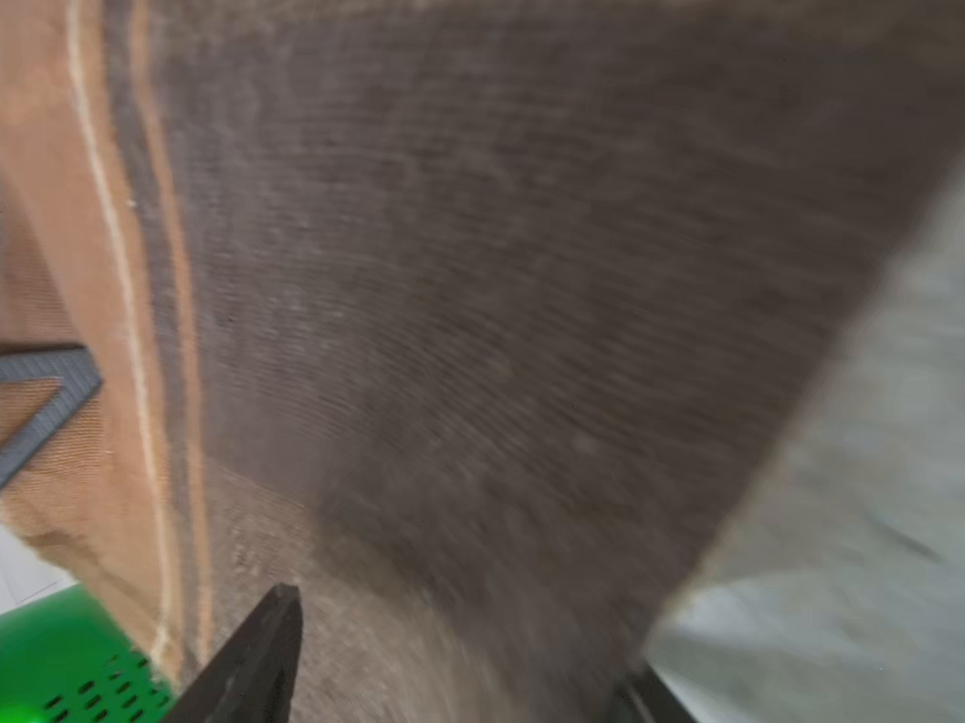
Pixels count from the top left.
Input: Robot, is the green basket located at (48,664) under 10 centimetres from your finger tips? Reply YES or NO.
Output: NO
